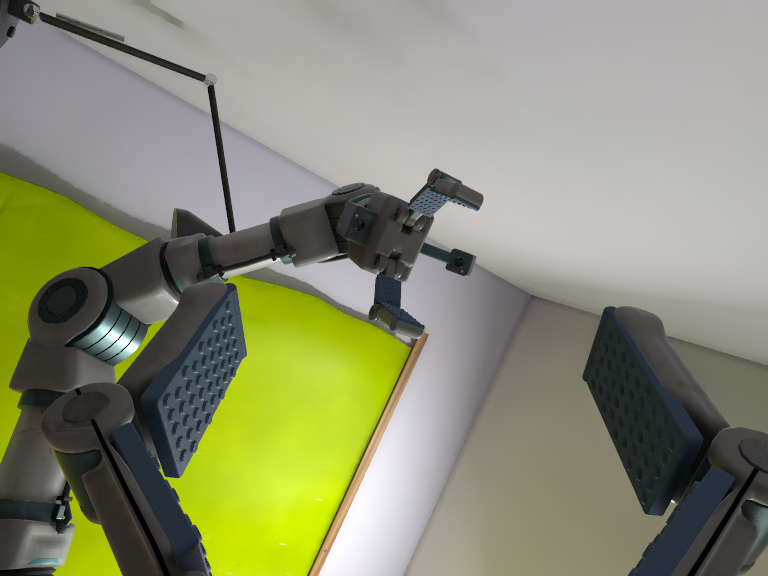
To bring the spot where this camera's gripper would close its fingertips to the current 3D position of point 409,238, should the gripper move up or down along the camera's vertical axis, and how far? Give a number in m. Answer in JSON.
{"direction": "up", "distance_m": 0.056}

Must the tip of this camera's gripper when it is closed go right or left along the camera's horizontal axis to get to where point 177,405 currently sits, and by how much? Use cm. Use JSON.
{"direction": "left", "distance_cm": 5.2}

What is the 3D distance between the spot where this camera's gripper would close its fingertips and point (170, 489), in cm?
7.4

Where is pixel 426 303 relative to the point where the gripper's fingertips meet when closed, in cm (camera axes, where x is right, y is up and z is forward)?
(14.9, -4.6, 167.3)

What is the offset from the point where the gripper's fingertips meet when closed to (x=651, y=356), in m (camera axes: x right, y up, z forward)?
(0.051, -0.004, -0.027)

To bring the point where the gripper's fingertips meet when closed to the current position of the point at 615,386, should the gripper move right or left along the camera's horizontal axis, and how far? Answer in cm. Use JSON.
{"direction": "right", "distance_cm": 4.8}

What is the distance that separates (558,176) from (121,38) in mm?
656

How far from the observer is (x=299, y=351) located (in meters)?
1.562

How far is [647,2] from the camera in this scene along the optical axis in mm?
319

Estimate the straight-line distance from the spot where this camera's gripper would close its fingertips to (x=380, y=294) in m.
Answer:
0.285

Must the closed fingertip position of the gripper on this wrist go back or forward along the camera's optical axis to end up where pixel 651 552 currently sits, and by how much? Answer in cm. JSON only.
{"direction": "back", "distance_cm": 6.4}

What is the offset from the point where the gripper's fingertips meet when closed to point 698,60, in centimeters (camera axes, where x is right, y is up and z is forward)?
(21.5, 17.3, 21.2)

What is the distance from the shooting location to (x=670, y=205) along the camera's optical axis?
1.970ft

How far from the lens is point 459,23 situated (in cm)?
43.2

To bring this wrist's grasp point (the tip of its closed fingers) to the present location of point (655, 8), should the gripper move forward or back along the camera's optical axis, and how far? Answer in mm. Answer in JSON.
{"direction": "forward", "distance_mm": 185}

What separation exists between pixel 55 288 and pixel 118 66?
0.975 metres

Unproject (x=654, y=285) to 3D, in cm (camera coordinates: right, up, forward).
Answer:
(55.6, 0.5, 100.5)

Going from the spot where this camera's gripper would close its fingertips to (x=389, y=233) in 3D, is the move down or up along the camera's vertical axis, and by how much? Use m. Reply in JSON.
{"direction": "up", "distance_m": 0.060}

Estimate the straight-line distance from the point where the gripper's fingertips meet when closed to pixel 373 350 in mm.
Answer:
1584

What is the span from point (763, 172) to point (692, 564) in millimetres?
503
